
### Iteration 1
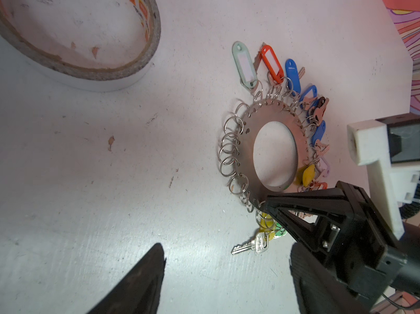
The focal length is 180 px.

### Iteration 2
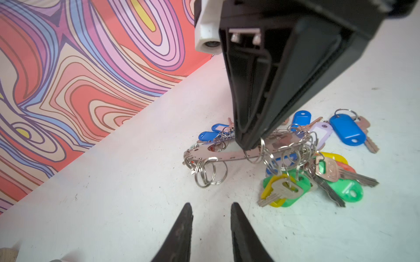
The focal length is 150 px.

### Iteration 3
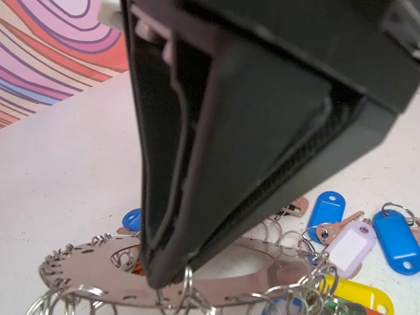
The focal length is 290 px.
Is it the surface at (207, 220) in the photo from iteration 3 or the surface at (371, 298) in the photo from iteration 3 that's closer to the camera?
The surface at (207, 220) in the photo from iteration 3
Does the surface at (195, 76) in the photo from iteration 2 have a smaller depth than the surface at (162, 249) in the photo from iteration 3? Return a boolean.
False
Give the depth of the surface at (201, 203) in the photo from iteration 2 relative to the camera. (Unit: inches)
~7.7 inches
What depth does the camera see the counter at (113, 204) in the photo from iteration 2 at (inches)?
~10.2 inches
